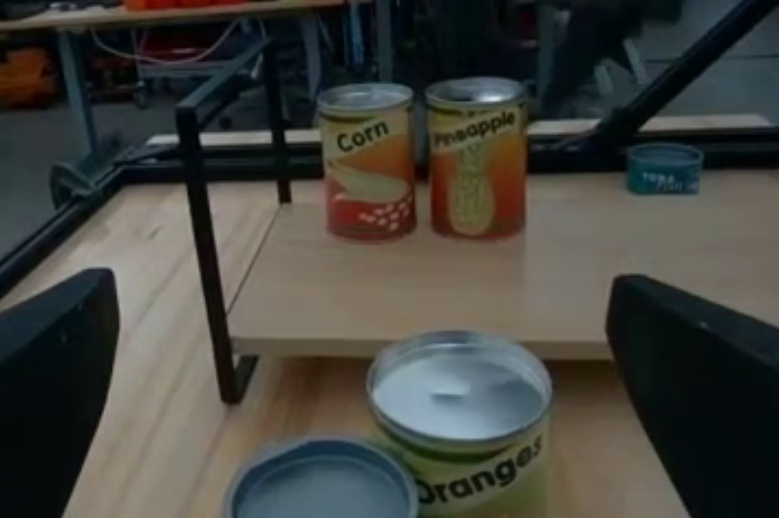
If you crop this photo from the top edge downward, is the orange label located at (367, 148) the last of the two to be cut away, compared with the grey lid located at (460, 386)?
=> No
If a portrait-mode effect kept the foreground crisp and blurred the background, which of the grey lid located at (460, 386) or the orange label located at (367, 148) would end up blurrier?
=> The orange label
